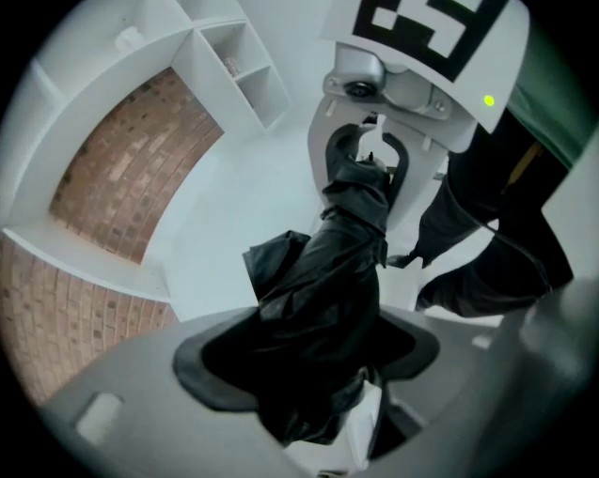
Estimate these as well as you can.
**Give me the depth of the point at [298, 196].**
38.5 centimeters from the camera.

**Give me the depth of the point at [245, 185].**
44.3 centimeters from the camera.

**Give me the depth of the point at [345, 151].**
11.3 centimeters from the camera.

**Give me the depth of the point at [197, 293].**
33.1 centimeters from the camera.

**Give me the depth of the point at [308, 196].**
38.1 centimeters from the camera.

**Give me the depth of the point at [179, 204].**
48.1 centimeters from the camera.

